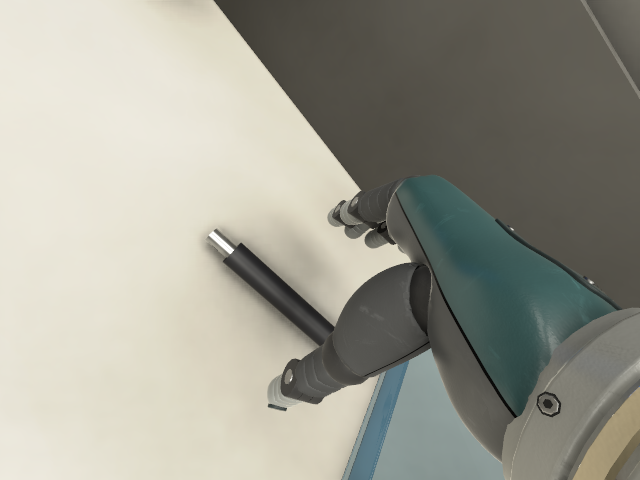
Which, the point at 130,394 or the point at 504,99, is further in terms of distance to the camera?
the point at 504,99

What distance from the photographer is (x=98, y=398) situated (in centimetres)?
17.2

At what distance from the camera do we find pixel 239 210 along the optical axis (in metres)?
0.258

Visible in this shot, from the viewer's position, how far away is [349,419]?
9.93 inches

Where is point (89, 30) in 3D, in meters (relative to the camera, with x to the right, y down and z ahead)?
(-0.175, -0.159, 0.236)

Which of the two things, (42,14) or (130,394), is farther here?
(42,14)

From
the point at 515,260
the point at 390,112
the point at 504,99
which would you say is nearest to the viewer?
the point at 515,260

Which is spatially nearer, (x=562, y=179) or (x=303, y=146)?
(x=303, y=146)

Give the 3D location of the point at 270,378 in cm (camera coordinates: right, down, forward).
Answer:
(-3.6, 10.2, 22.8)

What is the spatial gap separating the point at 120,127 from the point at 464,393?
10.37 inches

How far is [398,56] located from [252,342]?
54.9 cm

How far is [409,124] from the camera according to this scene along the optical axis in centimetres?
60.9

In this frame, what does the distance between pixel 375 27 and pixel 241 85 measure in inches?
14.70

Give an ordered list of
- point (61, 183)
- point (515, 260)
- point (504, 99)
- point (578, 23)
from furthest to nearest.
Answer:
point (504, 99) → point (578, 23) → point (61, 183) → point (515, 260)

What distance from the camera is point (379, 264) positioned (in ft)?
1.079

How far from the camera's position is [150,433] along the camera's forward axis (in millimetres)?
180

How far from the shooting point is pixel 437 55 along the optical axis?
51.8 centimetres

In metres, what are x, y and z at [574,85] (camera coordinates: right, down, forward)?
(0.365, -0.221, 0.445)

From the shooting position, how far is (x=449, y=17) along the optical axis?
480 millimetres

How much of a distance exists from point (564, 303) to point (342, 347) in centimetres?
6.9

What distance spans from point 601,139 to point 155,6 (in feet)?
1.961

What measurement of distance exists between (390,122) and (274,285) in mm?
512

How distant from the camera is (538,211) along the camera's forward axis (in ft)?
1.861
